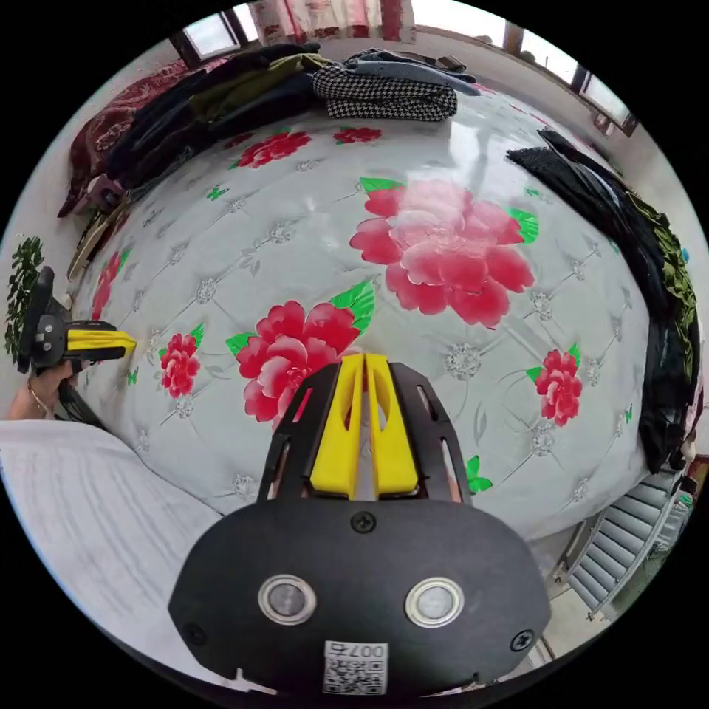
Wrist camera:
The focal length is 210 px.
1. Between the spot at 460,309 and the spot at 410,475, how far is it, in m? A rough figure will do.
Around 0.16 m
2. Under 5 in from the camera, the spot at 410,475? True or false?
True
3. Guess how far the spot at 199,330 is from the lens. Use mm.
Around 202 mm
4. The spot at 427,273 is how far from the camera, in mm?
Around 179 mm
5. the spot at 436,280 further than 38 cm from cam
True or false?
False
